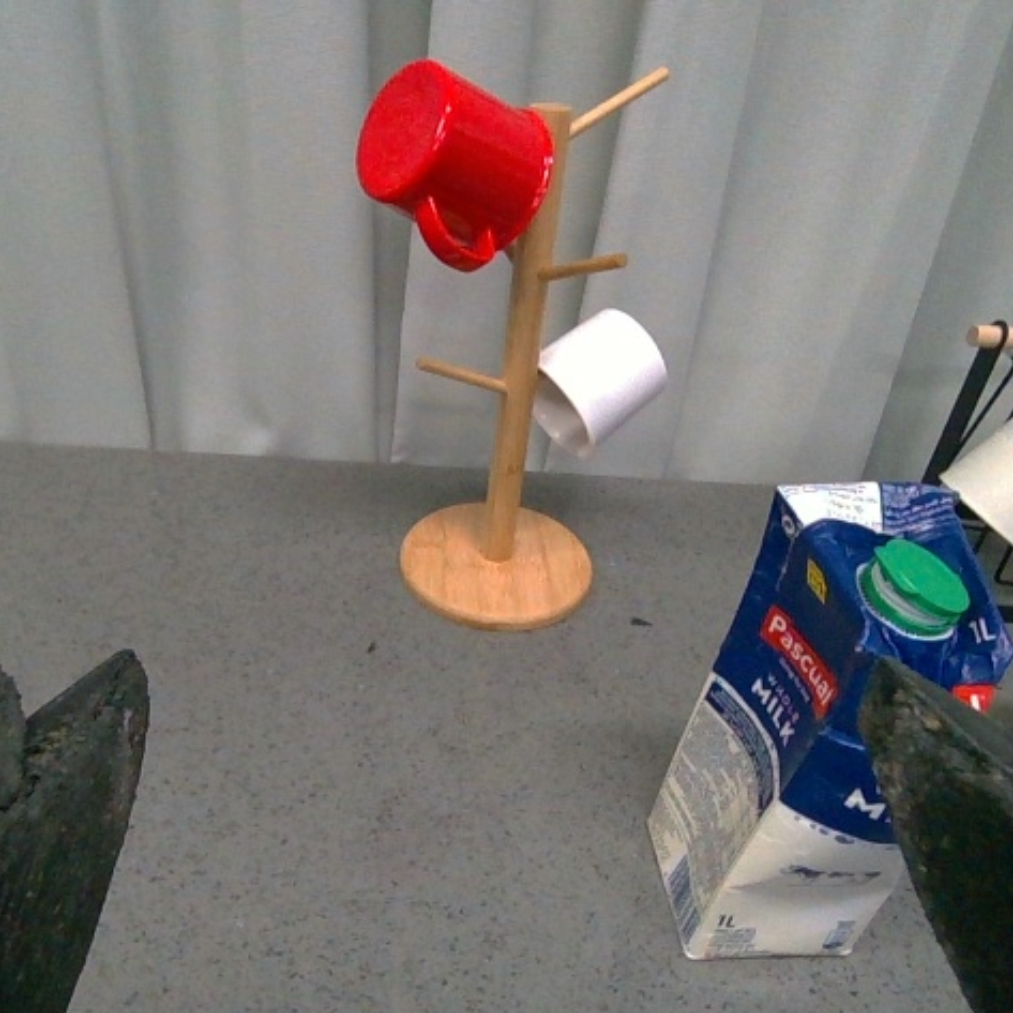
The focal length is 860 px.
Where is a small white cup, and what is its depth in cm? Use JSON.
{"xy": [602, 380], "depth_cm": 49.6}
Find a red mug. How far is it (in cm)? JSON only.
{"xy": [452, 157], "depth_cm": 37.6}
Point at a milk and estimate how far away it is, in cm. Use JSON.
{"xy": [817, 739], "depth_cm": 28.0}
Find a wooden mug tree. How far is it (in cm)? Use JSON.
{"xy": [506, 429], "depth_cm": 51.5}
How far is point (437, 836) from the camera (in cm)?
40.6
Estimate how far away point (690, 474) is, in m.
0.705
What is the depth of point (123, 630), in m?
0.510
